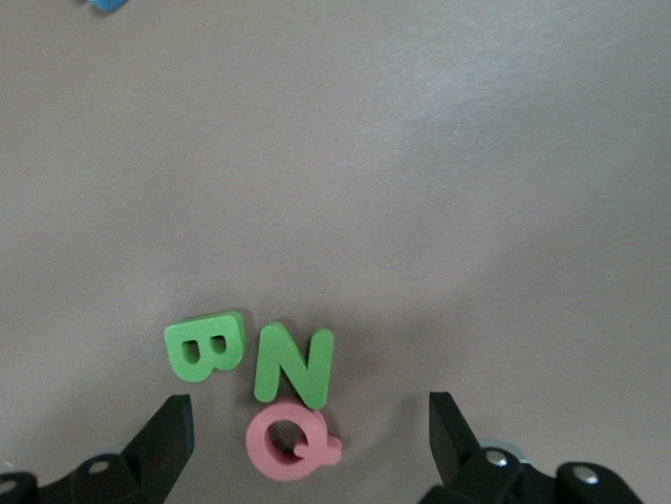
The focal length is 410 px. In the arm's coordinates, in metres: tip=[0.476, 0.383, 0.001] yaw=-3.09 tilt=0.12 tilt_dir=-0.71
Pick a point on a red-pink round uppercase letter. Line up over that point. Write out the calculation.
Red-pink round uppercase letter: at (318, 448)
Where the gripper would land: (310, 401)
Offset right in the picture ≈ 0.003 m
Offset up in the picture ≈ -0.019 m
Picture right, in the arm's axes = (cos(yaw), sin(yaw)) = (cos(-3.09), sin(-3.09)) = (-0.999, -0.052)
Picture up, in the arm's axes = (-sin(yaw), cos(yaw)) = (0.052, -0.999)
Move = offset right × picture right + offset up × picture up = 0.003 × (-0.999, -0.052) + (-0.019) × (0.052, -0.999) = (-0.004, 0.019) m
New position = tip + move = (0.476, 0.383) + (-0.004, 0.019) = (0.472, 0.402) m
Distance to move = √((-0.004)² + 0.019²) = 0.019 m
Lined up before the move (within 0.02 m)? 0.019 < 0.02, so yes
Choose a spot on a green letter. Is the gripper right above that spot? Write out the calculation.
Green letter: at (280, 356)
Where the gripper would land: (310, 401)
Offset right in the picture ≈ -0.012 m
Offset up in the picture ≈ 0.019 m
Picture right, in the arm's axes = (cos(yaw), sin(yaw)) = (cos(-3.09), sin(-3.09)) = (-0.999, -0.052)
Picture up, in the arm's axes = (-sin(yaw), cos(yaw)) = (0.052, -0.999)
Move = offset right × picture right + offset up × picture up = -0.012 × (-0.999, -0.052) + 0.019 × (0.052, -0.999) = (0.013, -0.018) m
New position = tip + move = (0.476, 0.383) + (0.013, -0.018) = (0.489, 0.365) m
Distance to move = √(0.013² + (-0.018)²) = 0.022 m
Lined up (within 0.02 m)? 0.022 ≥ 0.02, so no
